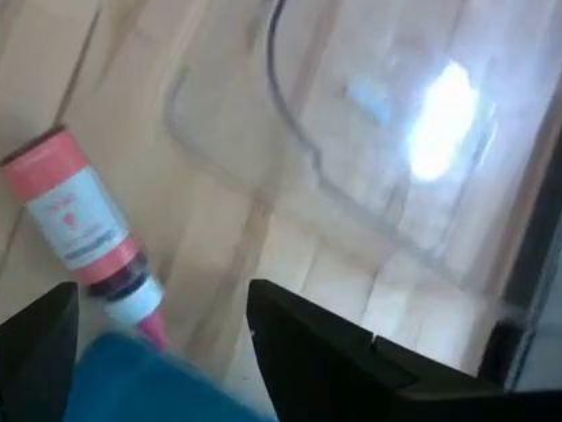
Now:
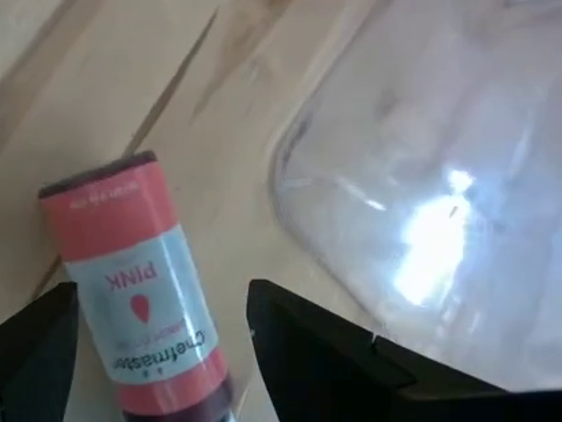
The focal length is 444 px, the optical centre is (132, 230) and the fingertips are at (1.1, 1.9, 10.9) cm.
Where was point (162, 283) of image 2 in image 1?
[80, 202]
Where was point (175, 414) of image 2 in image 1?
[109, 278]
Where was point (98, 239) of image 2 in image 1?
[35, 189]
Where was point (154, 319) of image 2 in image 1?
[80, 225]
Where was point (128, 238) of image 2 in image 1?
[51, 185]
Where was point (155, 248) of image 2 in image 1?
[72, 183]
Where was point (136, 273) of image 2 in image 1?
[63, 200]
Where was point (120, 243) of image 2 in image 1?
[47, 189]
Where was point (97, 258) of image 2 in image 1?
[39, 197]
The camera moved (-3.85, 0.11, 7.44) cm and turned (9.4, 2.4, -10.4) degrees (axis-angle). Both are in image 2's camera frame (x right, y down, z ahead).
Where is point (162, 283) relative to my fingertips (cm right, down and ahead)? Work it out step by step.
Same point in image 1: (80, 202)
Lens distortion: small
Without the rotation = (80, 202) rotated by (-9.4, -2.4, 10.4) degrees = (60, 264)
Disparity in x = 60 - 162 = -102 px
Pixels from centre = 60 - 132 = -72 px
Depth = (focal length · move right - pixels from centre · move ahead) / disparity = (444 · (-3.85) - (-72) · 7.44) / (-102) = (-1709.4 - (-535.68)) / (-102) = -1173.72 / (-102) = 11.5 cm
Right of the camera = (x - centre x) · depth / focal length = (162 - 132) · 11.5 / 444 = 0.8 cm
Down from the camera = (y - centre y) · depth / focal length = (283 - 230) · 11.5 / 444 = 1.4 cm
From the fingertips = (right, down, depth) - fingertips = (0.8, 1.4, 11.5) - (1.1, 1.9, 10.9) = (-0.3, -0.5, 0.6) cm
Between the fingers? maybe
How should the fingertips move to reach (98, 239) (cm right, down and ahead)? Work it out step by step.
Same point in image 1: (35, 189)
Lens distortion: small
Without the rotation = (35, 189) rotated by (-9.4, -2.4, 10.4) degrees = (18, 243)
Disparity in x = 18 - 98 = -80 px
Pixels from centre = 18 - 132 = -114 px
Depth = (focal length · move right - pixels from centre · move ahead) / disparity = (444 · (-3.85) - (-114) · 7.44) / (-80) = (-1709.4 - (-848.16)) / (-80) = -861.24 / (-80) = 10.8 cm
Right of the camera = (x - centre x) · depth / focal length = (98 - 132) · 10.8 / 444 = -0.8 cm
Down from the camera = (y - centre y) · depth / focal length = (239 - 230) · 10.8 / 444 = 0.2 cm
From the fingertips = (right, down, depth) - fingertips = (-0.8, 0.2, 10.8) - (1.1, 1.9, 10.9) = (-1.9, -1.7, -0.1) cm
Between the fingers? maybe
